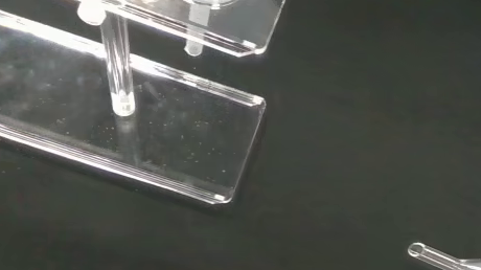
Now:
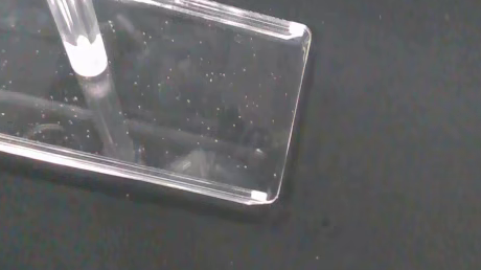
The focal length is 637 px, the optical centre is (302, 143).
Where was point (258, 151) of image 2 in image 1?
[223, 171]
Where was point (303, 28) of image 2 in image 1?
[261, 100]
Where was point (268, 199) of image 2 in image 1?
[224, 200]
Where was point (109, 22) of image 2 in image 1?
[139, 85]
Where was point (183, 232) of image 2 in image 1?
[168, 215]
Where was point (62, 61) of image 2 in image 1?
[107, 106]
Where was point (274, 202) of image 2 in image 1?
[228, 203]
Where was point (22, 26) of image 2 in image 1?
[86, 83]
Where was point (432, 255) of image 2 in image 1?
[327, 247]
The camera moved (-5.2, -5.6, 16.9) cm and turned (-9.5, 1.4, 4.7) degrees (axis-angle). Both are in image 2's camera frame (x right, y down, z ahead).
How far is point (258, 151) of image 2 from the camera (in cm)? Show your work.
Match in image 1: (223, 171)
Lens distortion: small
With the camera's turn undone = (223, 171) rotated by (9.5, -1.4, -4.7) degrees = (205, 72)
Shift in y = 72 − 151 = -79 px
Pixels from centre = 72 − 143 = -71 px
Depth = (focal length × move down − pixels from centre × move ahead) ÷ shift = (637 × (-5.6) − (-71) × 16.9) ÷ (-79) = (-3567.2 − (-1199.9)) ÷ (-79) = -2367.3 ÷ (-79) = 30.0 cm
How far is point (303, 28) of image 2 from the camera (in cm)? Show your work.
Match in image 1: (261, 100)
Lens distortion: small
With the camera's turn undone = (261, 100) rotated by (9.5, -1.4, -4.7) degrees = (236, -4)
Shift in x = 236 − 303 = -67 px
Pixels from centre = 236 − 302 = -66 px
Depth = (focal length × move right − pixels from centre × move ahead) ÷ shift = (637 × (-5.2) − (-66) × 16.9) ÷ (-67) = (-3312.4 − (-1115.4)) ÷ (-67) = -2197 ÷ (-67) = 32.8 cm
